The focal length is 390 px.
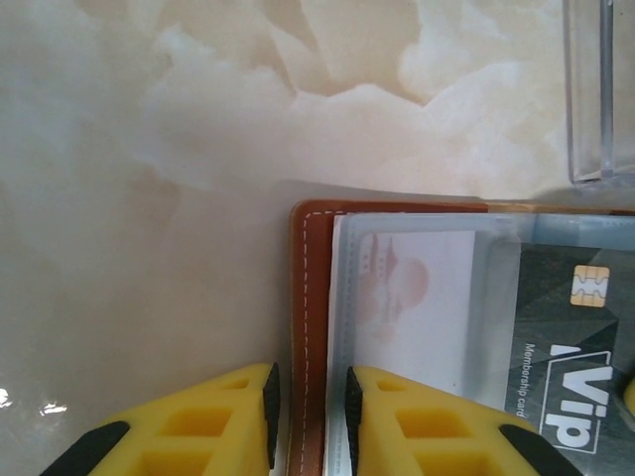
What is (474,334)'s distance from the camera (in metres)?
0.11

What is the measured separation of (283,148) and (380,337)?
5.3cm

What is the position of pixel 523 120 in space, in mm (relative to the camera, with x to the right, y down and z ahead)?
(61, -35, 111)

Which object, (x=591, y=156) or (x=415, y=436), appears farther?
(x=591, y=156)

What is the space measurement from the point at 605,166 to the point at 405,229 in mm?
80

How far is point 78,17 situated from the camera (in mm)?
73

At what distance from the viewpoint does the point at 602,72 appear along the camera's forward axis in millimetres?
119

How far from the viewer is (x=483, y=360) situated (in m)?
0.11

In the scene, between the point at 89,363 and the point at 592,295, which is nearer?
the point at 89,363

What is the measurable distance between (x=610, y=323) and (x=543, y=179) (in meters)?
0.05

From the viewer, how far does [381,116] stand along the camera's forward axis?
9.7 cm

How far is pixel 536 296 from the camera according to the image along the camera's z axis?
0.11m

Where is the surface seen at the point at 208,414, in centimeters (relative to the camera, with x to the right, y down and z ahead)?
(-1.8, 3.1, 7.0)

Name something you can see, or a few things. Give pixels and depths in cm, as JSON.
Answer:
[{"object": "table", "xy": [149, 149], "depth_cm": 8.0}]

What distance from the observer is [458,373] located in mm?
111

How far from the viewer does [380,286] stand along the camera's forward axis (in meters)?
0.10

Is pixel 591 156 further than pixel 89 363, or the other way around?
pixel 591 156

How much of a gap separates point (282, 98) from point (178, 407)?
0.07 m
